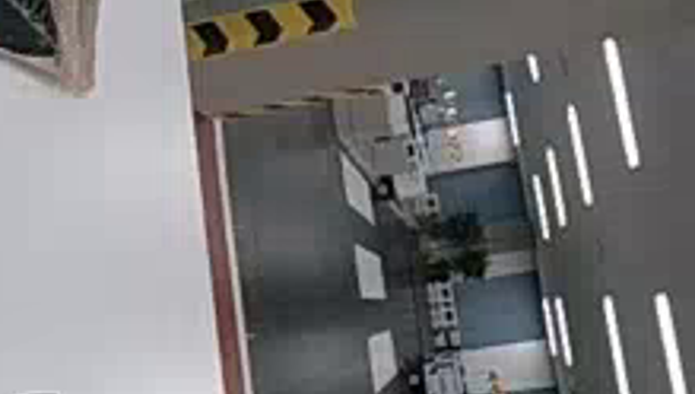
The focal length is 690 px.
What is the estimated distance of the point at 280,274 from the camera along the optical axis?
13.089 feet

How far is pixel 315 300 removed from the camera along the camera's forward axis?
15.579 feet

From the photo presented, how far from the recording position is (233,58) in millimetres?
2533

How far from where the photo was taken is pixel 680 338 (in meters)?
5.790

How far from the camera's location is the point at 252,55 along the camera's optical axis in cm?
251.3

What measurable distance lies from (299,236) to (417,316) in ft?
18.926

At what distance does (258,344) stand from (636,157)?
4.374 m

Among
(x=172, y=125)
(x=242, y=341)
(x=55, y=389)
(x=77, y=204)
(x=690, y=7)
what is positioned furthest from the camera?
(x=242, y=341)

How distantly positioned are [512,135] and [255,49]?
805.2cm

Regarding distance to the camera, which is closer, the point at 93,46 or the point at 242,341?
the point at 93,46

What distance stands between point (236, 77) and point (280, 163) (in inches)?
70.43

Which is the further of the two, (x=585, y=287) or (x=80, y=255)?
(x=585, y=287)

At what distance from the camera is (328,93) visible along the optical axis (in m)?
3.021

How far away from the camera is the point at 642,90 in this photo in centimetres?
587.0

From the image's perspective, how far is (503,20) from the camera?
8.284 ft

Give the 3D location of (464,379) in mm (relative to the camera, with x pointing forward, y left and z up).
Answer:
(9627, -1640, -2568)

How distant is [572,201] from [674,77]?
3858 millimetres

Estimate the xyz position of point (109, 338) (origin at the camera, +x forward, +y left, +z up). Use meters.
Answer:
(0.421, 0.148, -0.088)

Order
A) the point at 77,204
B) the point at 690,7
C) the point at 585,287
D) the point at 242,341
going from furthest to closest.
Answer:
the point at 585,287 > the point at 242,341 > the point at 690,7 > the point at 77,204

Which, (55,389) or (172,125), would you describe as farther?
(172,125)

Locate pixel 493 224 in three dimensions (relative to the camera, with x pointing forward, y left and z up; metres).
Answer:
(10.109, -2.118, -0.400)

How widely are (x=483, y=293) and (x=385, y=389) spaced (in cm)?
315.2

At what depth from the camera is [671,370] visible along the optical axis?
19.976ft
